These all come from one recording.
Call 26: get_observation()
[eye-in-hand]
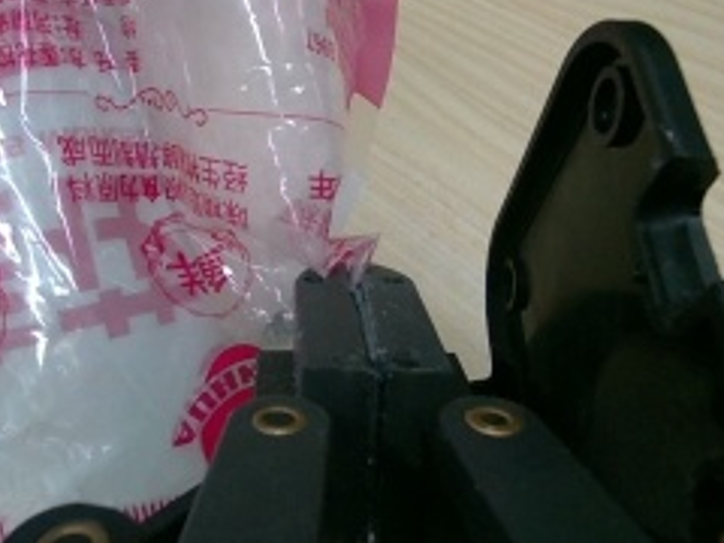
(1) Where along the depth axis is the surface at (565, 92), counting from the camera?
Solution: 80 millimetres
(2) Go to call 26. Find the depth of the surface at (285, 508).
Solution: 59 millimetres
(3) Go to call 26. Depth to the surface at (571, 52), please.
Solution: 74 millimetres
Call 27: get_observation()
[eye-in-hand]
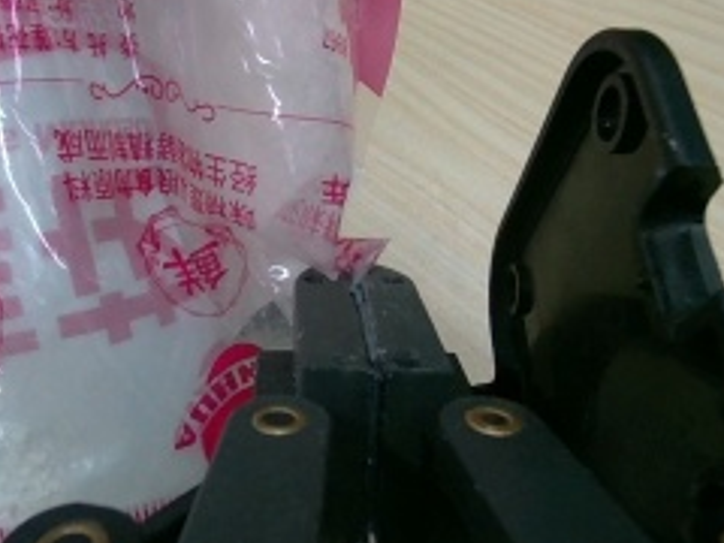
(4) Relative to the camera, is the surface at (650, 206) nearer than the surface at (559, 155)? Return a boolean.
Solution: True
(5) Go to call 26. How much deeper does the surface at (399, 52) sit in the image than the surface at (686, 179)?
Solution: 231 millimetres
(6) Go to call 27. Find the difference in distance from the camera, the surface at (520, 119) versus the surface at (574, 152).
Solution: 178 millimetres
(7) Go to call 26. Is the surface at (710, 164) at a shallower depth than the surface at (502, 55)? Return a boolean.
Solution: True
